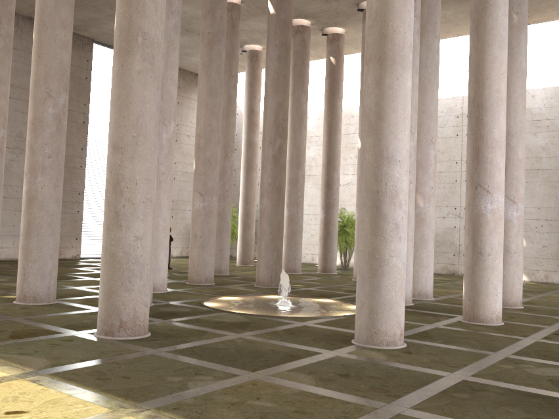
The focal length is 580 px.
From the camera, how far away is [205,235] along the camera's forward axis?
17.9 metres

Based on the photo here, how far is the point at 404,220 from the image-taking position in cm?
935

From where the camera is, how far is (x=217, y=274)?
21560mm

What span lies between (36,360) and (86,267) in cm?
1582

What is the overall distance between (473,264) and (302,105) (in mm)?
13348

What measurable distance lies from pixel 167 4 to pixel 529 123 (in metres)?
17.6

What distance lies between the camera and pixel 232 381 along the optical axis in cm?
687

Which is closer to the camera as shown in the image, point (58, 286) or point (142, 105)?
point (142, 105)

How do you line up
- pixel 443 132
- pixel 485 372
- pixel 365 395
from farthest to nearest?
pixel 443 132 → pixel 485 372 → pixel 365 395

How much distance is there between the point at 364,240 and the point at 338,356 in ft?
6.39

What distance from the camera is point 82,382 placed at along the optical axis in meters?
6.58

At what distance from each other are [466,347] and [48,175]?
9045 millimetres

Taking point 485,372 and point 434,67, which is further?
point 434,67

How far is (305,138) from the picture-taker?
79.1ft

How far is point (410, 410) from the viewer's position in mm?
5980

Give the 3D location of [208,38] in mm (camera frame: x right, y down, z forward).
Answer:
(-2209, -5332, 18085)

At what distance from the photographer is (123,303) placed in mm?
9114

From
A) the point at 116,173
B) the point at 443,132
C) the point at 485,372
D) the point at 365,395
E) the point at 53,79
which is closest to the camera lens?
the point at 365,395

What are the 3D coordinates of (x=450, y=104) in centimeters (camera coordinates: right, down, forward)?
(794, -487, 2684)

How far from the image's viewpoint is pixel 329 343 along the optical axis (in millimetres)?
9412

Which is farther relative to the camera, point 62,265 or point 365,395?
point 62,265

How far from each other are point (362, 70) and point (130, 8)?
13977 mm

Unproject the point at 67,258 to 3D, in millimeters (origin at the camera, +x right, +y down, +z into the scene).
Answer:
(-9735, 2248, 27058)
